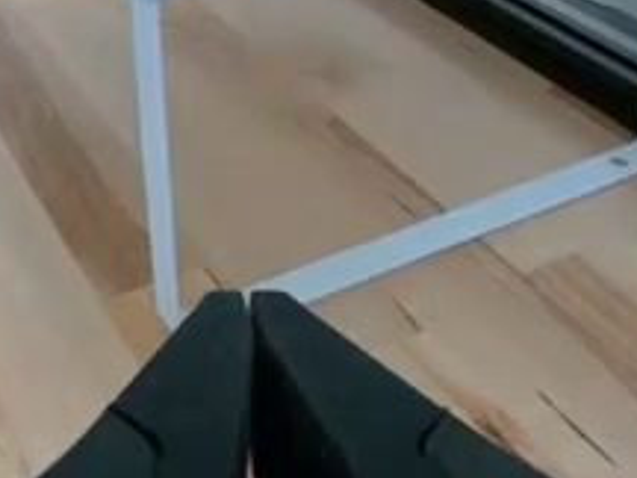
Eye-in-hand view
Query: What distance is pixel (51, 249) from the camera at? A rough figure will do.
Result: 34cm
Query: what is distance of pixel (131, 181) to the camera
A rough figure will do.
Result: 37cm
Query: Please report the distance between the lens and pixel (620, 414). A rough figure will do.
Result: 30cm
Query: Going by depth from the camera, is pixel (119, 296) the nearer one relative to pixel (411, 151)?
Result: yes
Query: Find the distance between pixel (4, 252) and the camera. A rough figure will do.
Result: 34cm
